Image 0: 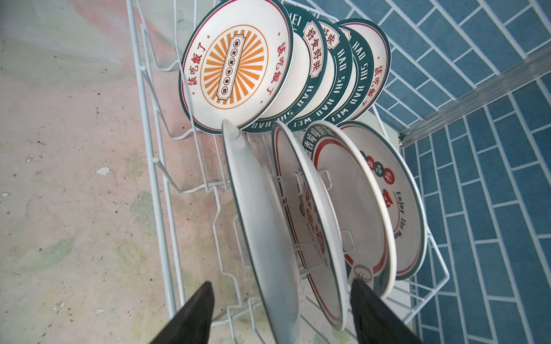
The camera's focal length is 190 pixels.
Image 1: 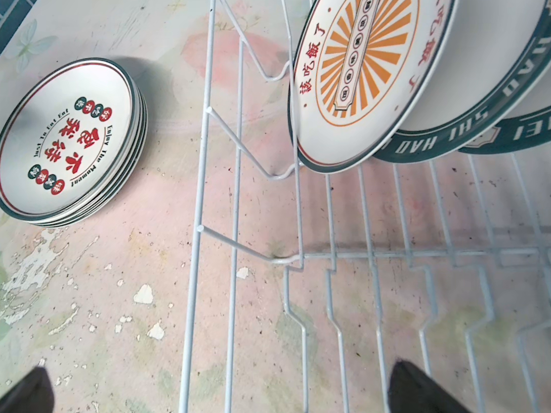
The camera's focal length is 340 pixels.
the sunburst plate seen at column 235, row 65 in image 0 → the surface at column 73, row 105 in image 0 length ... 20.1 cm
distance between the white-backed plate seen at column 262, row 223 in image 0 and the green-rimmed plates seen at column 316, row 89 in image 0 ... 20.6 cm
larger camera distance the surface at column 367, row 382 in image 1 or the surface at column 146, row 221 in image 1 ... The surface at column 146, row 221 in image 1
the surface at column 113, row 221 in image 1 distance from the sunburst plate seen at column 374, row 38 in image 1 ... 29.7 cm
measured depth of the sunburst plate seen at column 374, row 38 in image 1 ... 25.9 cm
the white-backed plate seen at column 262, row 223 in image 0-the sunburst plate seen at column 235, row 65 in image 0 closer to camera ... The white-backed plate
